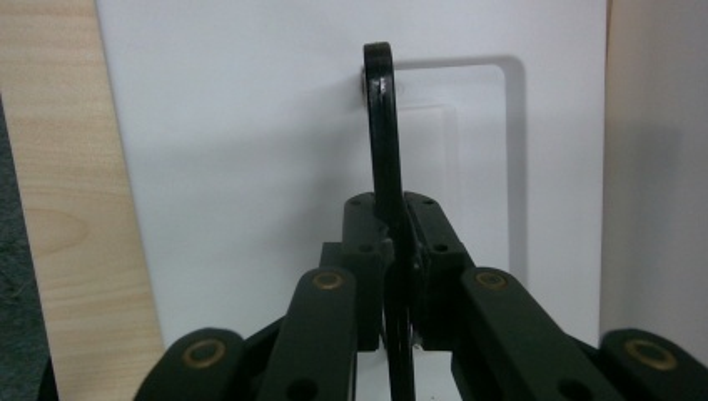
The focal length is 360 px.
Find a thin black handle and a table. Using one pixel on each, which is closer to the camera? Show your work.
Thin black handle: pixel (381, 126), depth ≈ 8.6 cm
Table: pixel (57, 208), depth ≈ 14.3 cm
Compare the depths: 8.6 < 14.3
Closer: thin black handle
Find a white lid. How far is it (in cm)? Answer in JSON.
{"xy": [251, 126], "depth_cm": 14.1}
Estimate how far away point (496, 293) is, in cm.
6.9
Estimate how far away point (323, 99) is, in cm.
14.3
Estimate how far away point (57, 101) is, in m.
0.14
